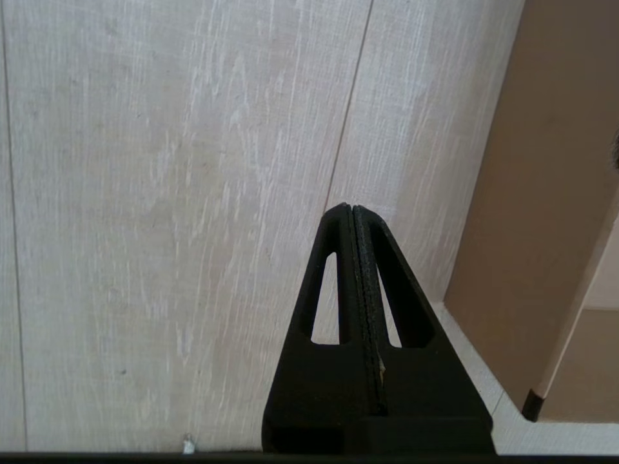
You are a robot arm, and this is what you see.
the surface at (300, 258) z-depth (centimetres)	31.6
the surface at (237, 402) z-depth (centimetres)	35.8
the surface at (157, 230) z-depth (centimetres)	29.6
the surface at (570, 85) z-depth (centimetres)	21.8
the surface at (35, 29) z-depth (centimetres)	24.4
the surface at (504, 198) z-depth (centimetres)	27.2
